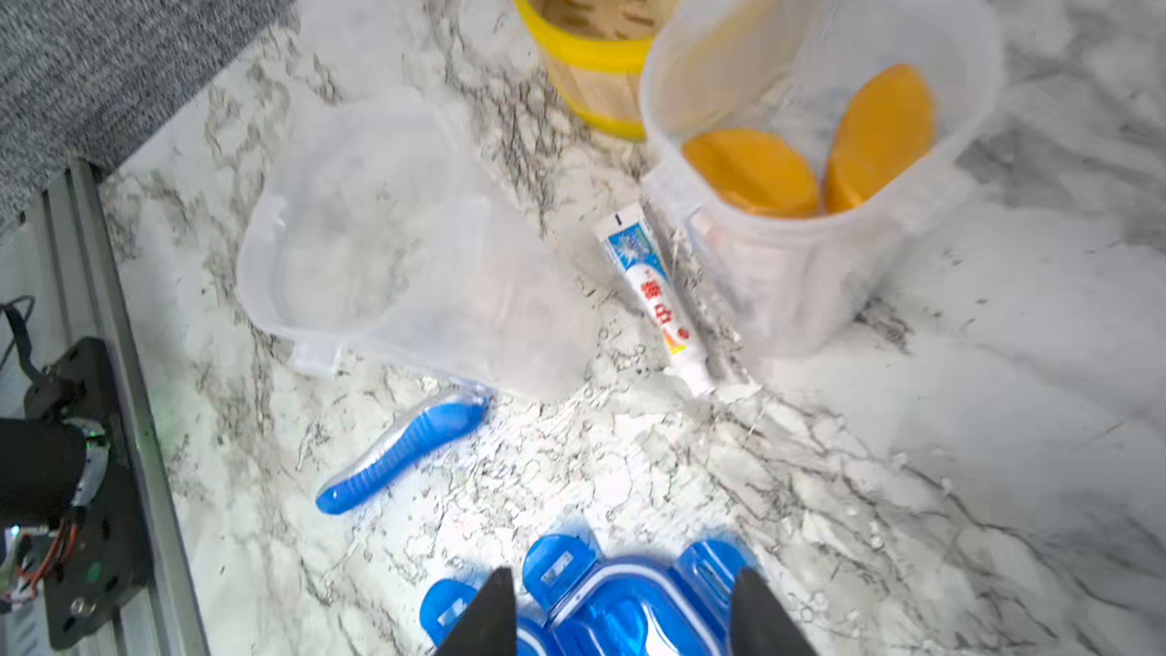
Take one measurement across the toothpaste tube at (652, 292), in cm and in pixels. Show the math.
True size: about 10.8 cm
Edges: (616, 213), (700, 395)
Size in pixels = sqrt((700 - 616)^2 + (395 - 213)^2) = 200 px
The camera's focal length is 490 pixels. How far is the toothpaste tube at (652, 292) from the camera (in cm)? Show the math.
Depth = focal length * true size / size in pixels = 490 * 10.8 / 200 = 26.5 cm
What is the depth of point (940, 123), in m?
0.117
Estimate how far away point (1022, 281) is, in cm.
21.8
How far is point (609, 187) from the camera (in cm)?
29.5
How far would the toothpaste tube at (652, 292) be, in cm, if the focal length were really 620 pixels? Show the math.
Depth = focal length * true size / size in pixels = 620 * 10.8 / 200 = 33.5 cm
